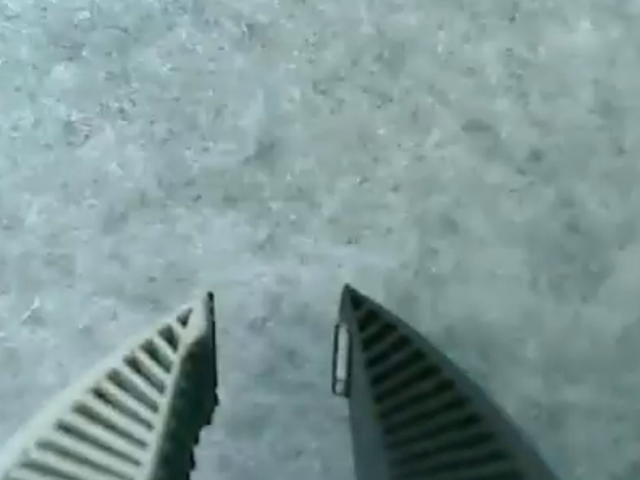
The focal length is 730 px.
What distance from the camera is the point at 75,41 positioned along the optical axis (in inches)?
6.14

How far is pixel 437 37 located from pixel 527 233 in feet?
0.157

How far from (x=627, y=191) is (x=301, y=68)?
75 mm

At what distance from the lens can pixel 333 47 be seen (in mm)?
161

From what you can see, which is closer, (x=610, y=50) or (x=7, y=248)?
(x=7, y=248)

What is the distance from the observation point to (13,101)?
152 millimetres

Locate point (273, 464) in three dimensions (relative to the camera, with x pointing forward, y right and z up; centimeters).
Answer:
(14.1, -0.9, -4.3)

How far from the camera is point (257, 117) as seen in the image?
156mm

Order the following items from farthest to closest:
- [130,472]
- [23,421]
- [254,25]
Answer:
[254,25] → [23,421] → [130,472]

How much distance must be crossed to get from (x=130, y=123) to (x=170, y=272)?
0.033 m

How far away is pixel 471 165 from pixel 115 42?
3.20 inches

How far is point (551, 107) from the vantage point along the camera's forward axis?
161mm

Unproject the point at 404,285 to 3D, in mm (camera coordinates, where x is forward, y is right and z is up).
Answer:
(150, 17, -9)

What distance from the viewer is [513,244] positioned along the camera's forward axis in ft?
0.504

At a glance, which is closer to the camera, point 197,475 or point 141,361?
point 141,361

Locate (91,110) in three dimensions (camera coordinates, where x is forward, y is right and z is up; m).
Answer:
(0.153, -0.048, 0.027)

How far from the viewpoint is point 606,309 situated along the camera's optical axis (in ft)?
0.500

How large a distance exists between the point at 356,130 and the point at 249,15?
0.035 meters

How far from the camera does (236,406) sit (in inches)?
5.61

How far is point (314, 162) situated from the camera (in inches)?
6.08

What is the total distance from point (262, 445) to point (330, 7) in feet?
0.312

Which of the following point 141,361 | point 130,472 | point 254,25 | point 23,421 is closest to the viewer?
point 130,472

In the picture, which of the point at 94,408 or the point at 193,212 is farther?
the point at 193,212
